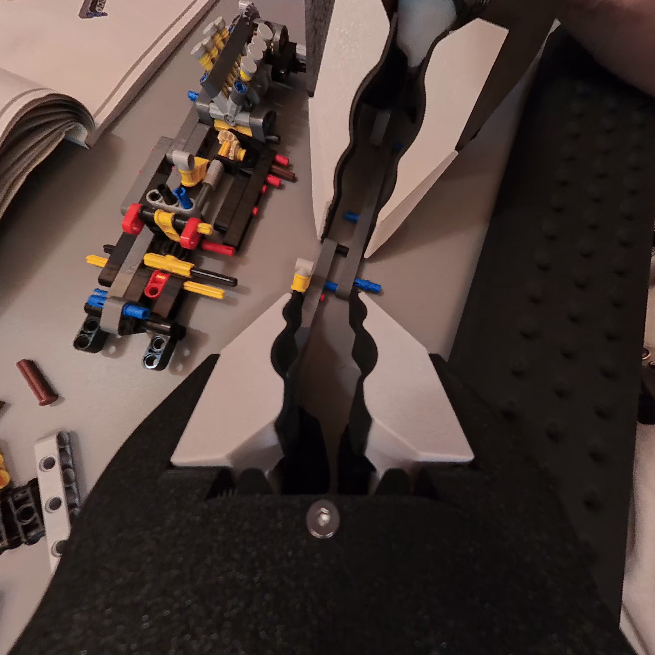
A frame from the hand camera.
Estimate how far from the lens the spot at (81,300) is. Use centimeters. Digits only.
13.8
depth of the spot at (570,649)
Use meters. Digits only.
0.037
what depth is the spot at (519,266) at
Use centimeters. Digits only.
15.3
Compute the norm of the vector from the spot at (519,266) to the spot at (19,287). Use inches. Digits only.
10.2
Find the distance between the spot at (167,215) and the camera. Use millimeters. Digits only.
128
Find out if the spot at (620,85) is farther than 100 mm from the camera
yep
